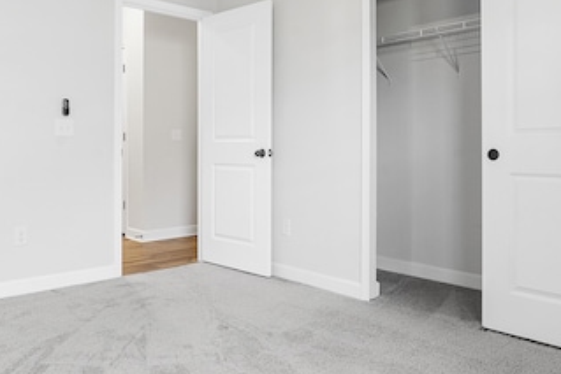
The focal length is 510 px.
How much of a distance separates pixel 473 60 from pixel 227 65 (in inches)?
74.5

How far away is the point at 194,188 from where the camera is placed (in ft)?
19.7

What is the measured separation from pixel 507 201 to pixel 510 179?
0.11m

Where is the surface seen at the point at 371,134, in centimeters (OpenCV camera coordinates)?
(59, -35, 333)

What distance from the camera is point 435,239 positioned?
391 centimetres

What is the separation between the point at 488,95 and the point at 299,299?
1.69 m

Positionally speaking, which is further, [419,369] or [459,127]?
[459,127]

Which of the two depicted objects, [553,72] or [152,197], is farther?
[152,197]

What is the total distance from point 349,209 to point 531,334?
4.25 ft

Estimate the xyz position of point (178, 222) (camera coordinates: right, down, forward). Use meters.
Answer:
(-1.18, 0.39, 5.88)

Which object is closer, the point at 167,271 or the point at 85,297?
the point at 85,297

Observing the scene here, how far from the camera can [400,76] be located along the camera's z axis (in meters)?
4.05

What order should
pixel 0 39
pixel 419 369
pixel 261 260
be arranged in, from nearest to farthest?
pixel 419 369 → pixel 0 39 → pixel 261 260

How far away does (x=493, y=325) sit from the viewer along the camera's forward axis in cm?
280

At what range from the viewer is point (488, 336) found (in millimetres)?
2730

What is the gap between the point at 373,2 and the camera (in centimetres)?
332

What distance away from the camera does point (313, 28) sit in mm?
3631

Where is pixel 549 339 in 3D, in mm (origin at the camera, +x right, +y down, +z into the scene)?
(1327, 749, 2599)

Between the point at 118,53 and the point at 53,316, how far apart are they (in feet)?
6.41

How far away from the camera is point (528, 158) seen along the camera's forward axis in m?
2.62

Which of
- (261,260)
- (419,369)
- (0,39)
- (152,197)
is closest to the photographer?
(419,369)

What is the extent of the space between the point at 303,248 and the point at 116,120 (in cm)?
171

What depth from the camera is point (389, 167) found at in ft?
13.8
